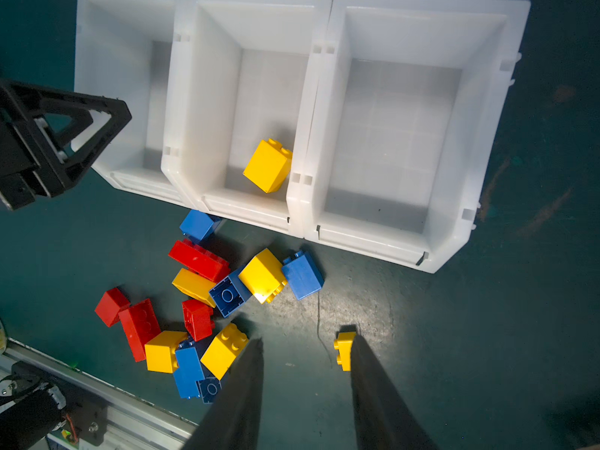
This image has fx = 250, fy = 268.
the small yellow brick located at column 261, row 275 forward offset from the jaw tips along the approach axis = 14.7 cm.
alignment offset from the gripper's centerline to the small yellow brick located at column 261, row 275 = Left 3.9 cm, then down 9.0 cm.
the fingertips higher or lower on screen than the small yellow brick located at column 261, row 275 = Lower.
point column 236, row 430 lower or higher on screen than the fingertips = Lower.
